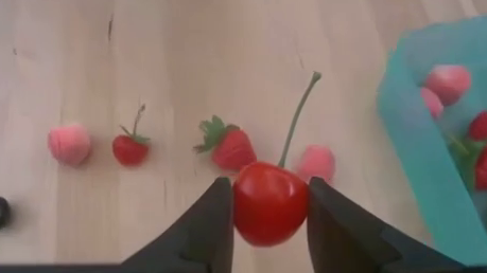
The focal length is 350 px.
Input: In a top-to-bottom list of what's in the photo, would the pinkish fruit seen at column 448, row 80 be placed ahead of the red strawberry seen at column 226, row 139?
Options: no | yes
Output: yes
Input: Someone directly in front of the camera, looking back at it, wants to face the pinkish fruit seen at column 448, row 80. Should they turn left or right?
Options: right | left
Output: left
Input: The gripper is over the pinkish fruit seen at column 448, row 80 and must go to the red strawberry seen at column 226, row 139. Which way across the image should it move, left or right?
Options: right | left
Output: left
